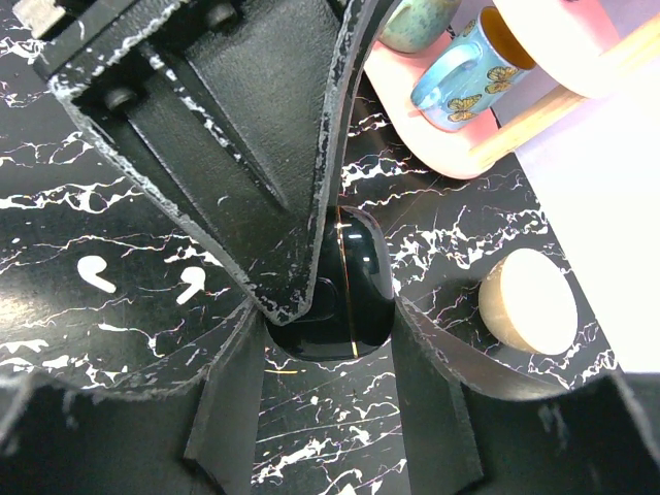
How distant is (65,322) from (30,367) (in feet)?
0.113

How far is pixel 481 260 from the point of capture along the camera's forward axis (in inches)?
19.68

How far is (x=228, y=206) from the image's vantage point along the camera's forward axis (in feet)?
0.339

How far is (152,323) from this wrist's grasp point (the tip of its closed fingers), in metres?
0.214

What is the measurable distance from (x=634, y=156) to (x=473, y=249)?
8.83 inches

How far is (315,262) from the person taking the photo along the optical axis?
11.0 centimetres

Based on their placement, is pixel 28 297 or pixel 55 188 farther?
pixel 55 188

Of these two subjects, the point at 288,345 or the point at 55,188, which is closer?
the point at 288,345

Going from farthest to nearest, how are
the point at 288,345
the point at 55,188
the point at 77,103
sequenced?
the point at 55,188 > the point at 288,345 > the point at 77,103

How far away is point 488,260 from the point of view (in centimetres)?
50.6

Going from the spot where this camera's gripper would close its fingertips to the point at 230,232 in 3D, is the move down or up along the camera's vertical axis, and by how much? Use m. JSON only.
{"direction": "up", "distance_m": 0.024}

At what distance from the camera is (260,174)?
0.327ft

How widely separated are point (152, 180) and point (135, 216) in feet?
0.861

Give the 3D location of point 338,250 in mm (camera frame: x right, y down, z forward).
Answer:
(1, -1, 125)

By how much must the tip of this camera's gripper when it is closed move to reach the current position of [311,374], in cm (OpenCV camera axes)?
(-1.8, 8.8, 20.4)

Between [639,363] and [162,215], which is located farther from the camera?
[639,363]

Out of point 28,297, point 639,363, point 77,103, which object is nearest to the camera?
point 77,103

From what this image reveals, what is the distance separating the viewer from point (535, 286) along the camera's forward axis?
43.4 cm

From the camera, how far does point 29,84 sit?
1.074 feet

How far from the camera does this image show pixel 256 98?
94 millimetres

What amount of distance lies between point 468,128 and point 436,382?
50.6 cm

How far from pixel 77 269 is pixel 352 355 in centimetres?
25.6

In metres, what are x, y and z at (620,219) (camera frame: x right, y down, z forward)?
(0.371, -0.042, 0.517)

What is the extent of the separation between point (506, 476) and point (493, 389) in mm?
14

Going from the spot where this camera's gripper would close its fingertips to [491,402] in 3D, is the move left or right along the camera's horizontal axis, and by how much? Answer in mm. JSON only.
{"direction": "right", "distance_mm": 22}

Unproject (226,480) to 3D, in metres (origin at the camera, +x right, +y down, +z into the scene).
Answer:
(-0.023, 0.048, 0.085)

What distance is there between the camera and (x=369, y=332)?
13.3 cm
